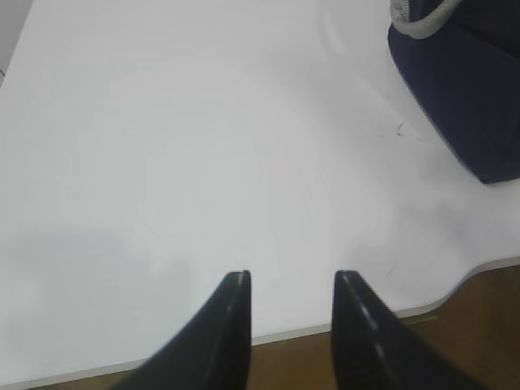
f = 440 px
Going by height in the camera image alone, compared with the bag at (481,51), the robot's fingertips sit lower.
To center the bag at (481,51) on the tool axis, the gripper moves 140 mm to the right and 49 mm up.
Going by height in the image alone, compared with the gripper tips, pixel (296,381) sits lower.
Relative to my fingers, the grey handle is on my right.
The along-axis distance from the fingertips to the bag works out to 243 mm.
